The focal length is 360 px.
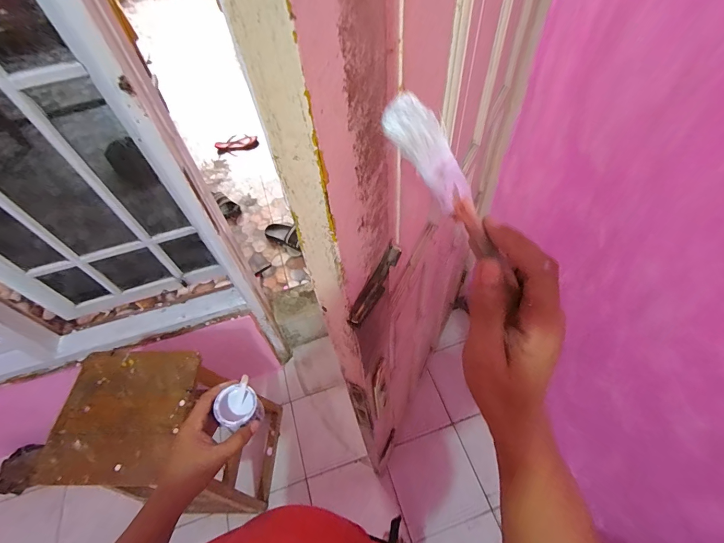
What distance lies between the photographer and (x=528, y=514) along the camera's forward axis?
29.3 cm

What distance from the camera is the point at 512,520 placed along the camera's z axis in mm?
314

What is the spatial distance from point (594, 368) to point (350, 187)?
1011 mm

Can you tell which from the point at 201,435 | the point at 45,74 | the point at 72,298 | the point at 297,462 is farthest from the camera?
the point at 297,462

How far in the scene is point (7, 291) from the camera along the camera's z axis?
6.019ft

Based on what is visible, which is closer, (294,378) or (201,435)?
(201,435)

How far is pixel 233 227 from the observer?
175.0 cm

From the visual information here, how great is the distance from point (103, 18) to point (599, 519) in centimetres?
181.6

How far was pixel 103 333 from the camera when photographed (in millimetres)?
1292

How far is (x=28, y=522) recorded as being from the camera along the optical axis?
58.37 inches

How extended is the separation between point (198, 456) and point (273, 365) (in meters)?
1.18

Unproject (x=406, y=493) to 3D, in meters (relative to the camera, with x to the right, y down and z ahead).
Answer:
(0.164, 0.822, 1.321)

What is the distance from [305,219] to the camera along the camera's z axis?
23.6 cm

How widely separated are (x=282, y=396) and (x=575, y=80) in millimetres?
1515

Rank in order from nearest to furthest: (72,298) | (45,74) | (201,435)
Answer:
(201,435), (45,74), (72,298)

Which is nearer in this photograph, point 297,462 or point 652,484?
point 652,484

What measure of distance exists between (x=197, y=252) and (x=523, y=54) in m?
1.25

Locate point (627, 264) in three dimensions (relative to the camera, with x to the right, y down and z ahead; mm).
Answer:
(560, -14, 751)

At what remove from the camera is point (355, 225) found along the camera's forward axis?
0.862 feet

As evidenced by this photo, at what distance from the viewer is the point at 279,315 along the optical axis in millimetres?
1530

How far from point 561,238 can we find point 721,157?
0.40 m

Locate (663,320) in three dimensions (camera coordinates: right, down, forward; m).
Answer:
(0.593, 0.096, 0.700)
